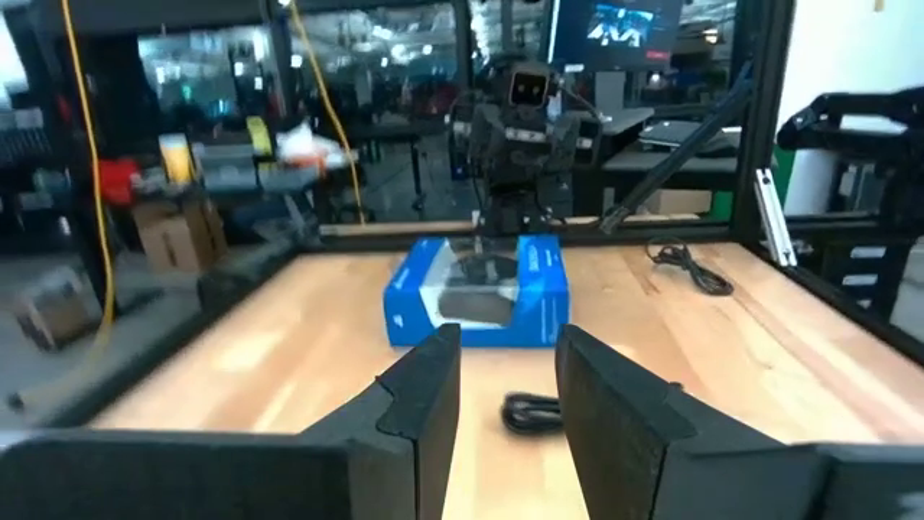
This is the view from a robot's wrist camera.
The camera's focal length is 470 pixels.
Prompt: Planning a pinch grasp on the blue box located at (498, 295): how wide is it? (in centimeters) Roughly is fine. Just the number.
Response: 18

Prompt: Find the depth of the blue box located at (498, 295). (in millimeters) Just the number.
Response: 458

